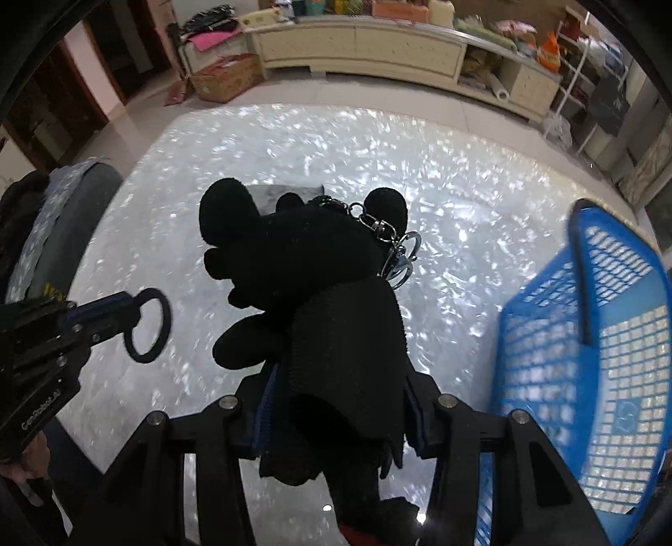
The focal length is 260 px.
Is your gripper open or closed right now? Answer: It is partly open, with its jaws closed around the black plush toy.
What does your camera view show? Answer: A black plush toy with a metal clasp is held between black gripper jaws above a table with a shiny, clear-looking cover, next to a blue plastic basket.
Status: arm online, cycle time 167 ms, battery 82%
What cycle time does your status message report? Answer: The reported cycle time is 167 ms.
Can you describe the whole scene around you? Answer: A black plush toy is in front of the camera over a table with a glossy, patterned cover, with a blue basket on the right and another black gripper device on the left. Behind the table, a long cream cabinet with assorted items on top stands along the wall. A cardboard box sits on the tiled floor near it, and there are doorways at the upper left.
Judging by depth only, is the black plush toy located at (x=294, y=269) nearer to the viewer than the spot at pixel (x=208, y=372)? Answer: yes
